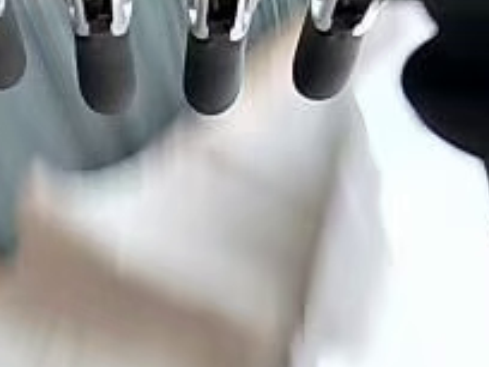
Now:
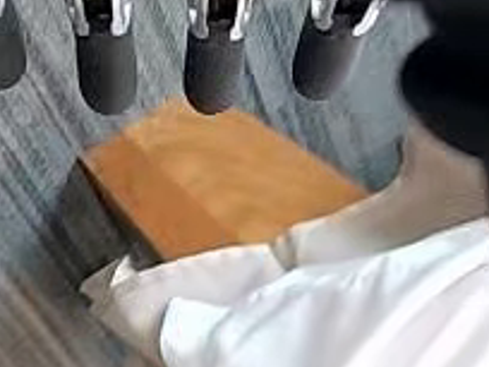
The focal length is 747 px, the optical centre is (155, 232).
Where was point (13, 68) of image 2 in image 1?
on the gripper
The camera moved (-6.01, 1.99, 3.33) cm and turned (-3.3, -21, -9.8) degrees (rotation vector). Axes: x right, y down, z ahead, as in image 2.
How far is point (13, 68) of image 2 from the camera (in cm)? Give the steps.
Same point in image 1: it moves with the camera, so can't triangulate
Estimated depth ≈ 17.2 cm
